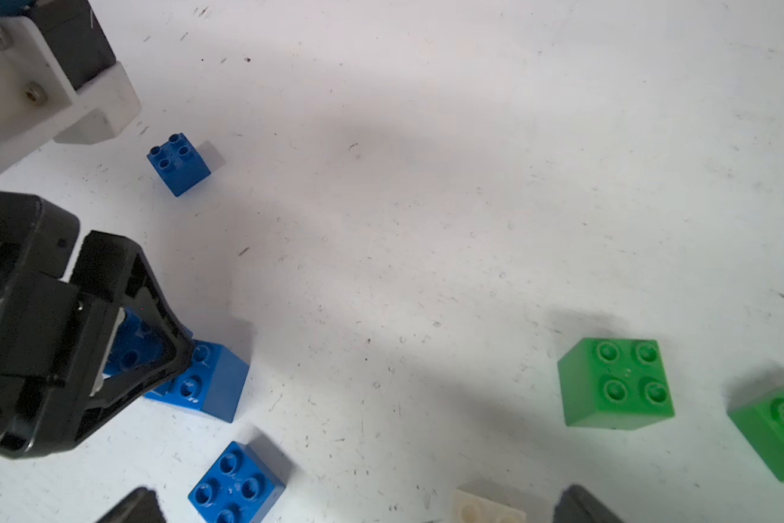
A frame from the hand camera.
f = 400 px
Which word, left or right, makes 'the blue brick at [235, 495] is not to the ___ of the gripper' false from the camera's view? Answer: left
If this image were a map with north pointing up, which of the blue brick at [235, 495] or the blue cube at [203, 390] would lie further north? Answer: the blue cube
